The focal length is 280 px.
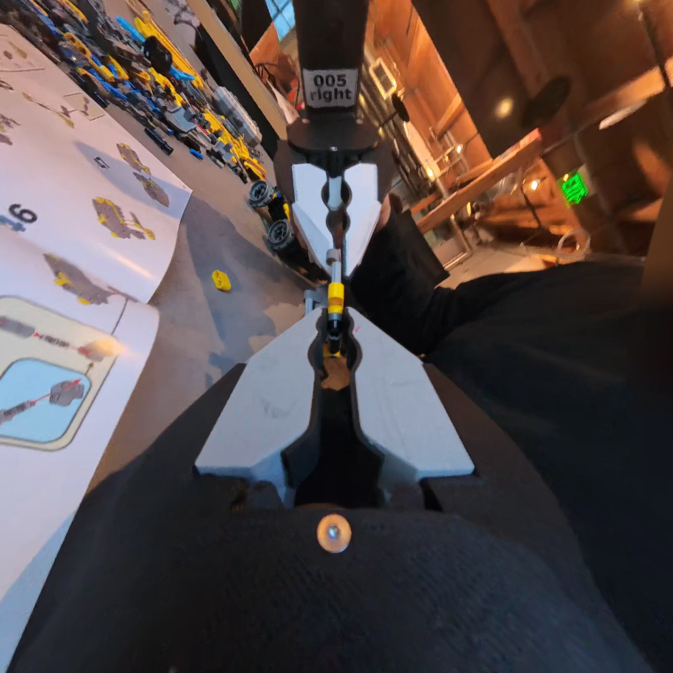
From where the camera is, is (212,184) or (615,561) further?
(212,184)

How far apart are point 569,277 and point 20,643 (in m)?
0.40

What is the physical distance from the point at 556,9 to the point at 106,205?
15.655ft

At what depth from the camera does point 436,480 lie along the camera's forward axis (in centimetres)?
6.2

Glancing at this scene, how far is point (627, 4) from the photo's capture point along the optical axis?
2.33 metres

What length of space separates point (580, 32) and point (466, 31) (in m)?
1.10

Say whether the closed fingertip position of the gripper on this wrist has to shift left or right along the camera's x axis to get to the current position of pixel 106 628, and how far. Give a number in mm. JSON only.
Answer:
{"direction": "left", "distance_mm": 32}

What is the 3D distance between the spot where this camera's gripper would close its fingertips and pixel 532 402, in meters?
0.16

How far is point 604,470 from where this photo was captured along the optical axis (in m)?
0.15

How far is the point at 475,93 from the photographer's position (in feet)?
10.98

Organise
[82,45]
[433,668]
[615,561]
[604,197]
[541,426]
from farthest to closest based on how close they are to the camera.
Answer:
[604,197] → [82,45] → [541,426] → [615,561] → [433,668]

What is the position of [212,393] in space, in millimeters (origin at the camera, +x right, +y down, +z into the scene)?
(-37, 17, 83)

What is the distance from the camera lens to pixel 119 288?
0.13 m

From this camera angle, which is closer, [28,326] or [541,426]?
[28,326]

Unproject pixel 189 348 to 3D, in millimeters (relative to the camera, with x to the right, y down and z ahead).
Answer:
(-81, 7, 155)

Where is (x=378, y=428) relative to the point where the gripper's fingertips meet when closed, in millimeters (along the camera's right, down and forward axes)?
(11, 39, -79)

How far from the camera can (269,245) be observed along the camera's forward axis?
359 mm

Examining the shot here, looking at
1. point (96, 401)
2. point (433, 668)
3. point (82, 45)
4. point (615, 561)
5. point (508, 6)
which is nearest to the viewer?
point (433, 668)

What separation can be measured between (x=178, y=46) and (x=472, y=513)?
874 mm

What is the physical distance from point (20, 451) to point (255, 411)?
5.4 centimetres

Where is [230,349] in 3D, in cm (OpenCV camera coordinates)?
(-6.9, 0.9, 18.4)

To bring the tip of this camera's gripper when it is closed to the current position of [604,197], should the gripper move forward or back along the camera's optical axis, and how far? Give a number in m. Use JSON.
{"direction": "forward", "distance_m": 3.152}

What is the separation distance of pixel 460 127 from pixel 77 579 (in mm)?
6293

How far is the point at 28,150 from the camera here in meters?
0.12

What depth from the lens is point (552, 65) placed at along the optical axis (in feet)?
9.80

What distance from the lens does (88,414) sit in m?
0.08

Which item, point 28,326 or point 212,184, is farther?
point 212,184
